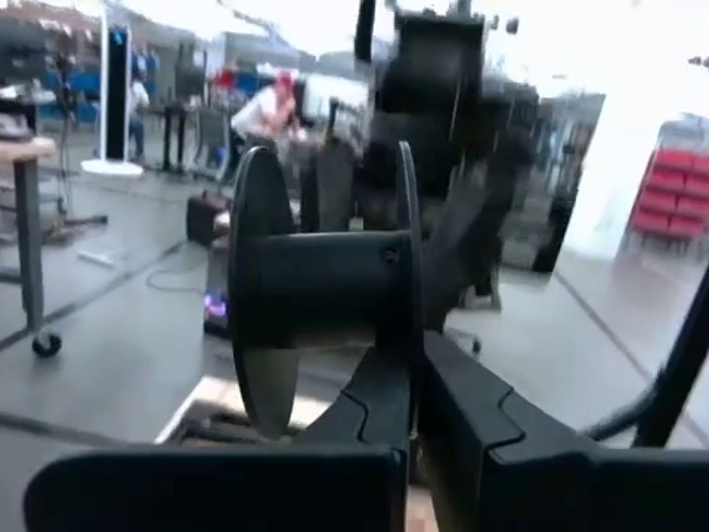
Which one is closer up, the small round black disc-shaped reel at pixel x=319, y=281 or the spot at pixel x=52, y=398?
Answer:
The small round black disc-shaped reel at pixel x=319, y=281
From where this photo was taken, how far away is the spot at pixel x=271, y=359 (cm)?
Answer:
Approx. 12.1 cm
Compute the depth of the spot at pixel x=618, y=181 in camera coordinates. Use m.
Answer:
Approx. 5.190 m
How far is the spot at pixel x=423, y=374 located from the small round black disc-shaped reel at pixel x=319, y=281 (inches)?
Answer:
Approx. 1.5 in
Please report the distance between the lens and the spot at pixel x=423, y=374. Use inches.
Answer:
Approx. 3.4 in
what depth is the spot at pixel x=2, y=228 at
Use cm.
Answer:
Approx. 353.5 cm
